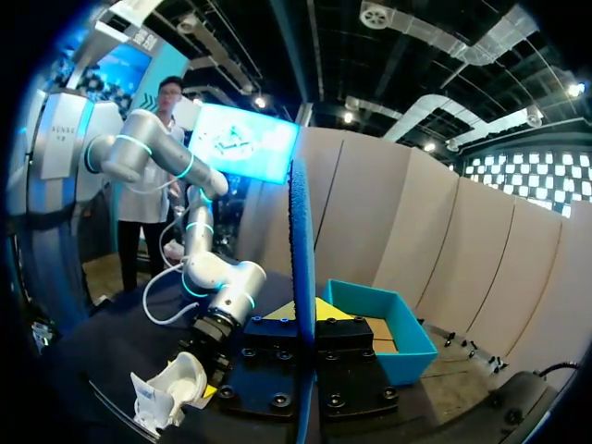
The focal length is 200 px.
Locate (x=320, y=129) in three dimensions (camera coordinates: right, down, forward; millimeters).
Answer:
(120, -1021, 1858)

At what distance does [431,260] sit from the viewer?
183.8cm

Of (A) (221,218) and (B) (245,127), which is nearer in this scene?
(B) (245,127)

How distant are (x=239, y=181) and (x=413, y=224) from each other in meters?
1.960

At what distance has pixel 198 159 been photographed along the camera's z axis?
0.543 m

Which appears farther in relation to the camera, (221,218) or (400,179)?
(221,218)

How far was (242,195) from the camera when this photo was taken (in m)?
2.220

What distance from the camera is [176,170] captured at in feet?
1.563

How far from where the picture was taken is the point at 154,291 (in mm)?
493

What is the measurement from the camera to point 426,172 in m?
1.600

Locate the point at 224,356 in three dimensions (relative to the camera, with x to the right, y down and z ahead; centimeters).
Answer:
(-17.6, 26.8, 31.2)

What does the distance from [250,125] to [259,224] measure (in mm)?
1053

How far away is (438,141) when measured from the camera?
15.434 feet

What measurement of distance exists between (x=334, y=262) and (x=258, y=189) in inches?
43.88

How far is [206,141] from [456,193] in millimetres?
2645

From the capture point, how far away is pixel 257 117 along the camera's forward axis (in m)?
1.615

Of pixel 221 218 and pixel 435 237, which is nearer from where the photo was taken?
pixel 435 237
